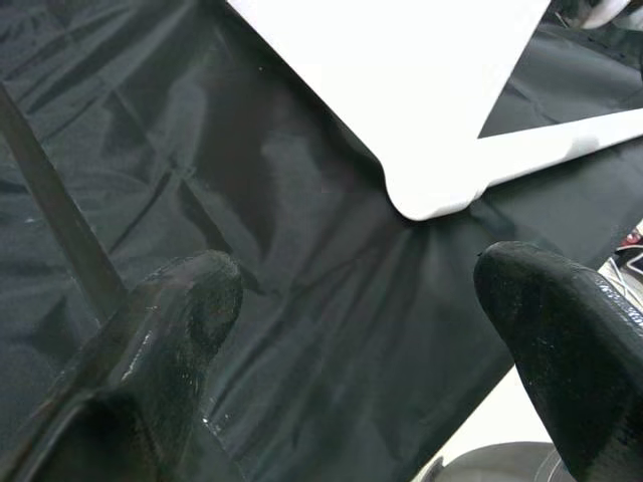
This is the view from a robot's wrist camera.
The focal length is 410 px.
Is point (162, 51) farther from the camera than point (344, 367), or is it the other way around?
point (162, 51)

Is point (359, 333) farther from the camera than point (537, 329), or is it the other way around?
point (359, 333)

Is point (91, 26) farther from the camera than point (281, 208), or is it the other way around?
point (91, 26)

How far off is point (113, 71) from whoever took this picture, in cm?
roughly 35.2 cm

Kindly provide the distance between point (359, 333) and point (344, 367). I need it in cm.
roughly 2.2 cm

